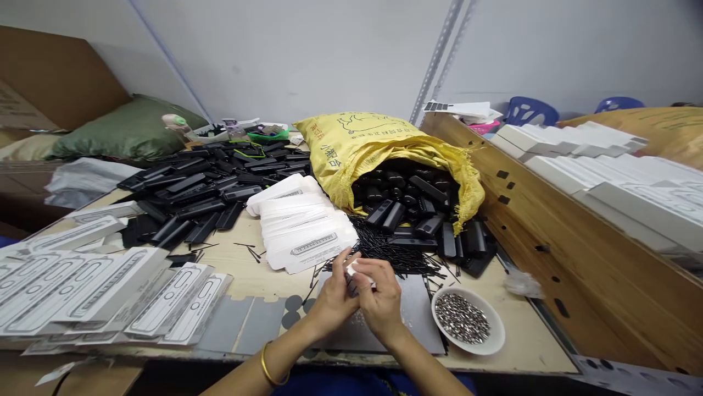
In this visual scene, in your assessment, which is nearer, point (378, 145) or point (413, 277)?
point (413, 277)

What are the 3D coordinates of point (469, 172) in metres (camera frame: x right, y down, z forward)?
(0.325, -0.081, 0.445)

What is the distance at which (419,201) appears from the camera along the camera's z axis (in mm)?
499

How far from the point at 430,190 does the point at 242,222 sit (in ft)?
1.862

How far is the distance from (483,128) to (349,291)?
948 millimetres

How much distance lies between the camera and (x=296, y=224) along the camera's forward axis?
46.0cm

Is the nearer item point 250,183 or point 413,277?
point 413,277

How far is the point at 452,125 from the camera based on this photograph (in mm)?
680

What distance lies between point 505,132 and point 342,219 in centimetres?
54.4

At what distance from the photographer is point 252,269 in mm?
417

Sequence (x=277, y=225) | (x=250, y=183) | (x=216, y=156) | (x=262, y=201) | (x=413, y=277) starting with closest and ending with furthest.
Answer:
(x=413, y=277), (x=277, y=225), (x=262, y=201), (x=250, y=183), (x=216, y=156)

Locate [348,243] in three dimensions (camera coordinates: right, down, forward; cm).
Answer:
(1.4, 16.4, 45.6)

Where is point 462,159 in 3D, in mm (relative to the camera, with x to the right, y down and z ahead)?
(308, -125, 446)

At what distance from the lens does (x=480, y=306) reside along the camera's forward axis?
336 mm

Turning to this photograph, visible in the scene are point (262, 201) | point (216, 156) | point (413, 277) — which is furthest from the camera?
point (216, 156)

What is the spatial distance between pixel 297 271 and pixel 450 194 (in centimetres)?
50.2

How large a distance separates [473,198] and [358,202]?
31.4cm

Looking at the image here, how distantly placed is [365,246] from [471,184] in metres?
0.348

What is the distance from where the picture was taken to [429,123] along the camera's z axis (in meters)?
0.891

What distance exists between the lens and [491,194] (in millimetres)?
490

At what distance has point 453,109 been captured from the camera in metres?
0.745

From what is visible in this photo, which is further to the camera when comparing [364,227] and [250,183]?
[250,183]

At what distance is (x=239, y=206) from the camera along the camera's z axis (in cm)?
55.3
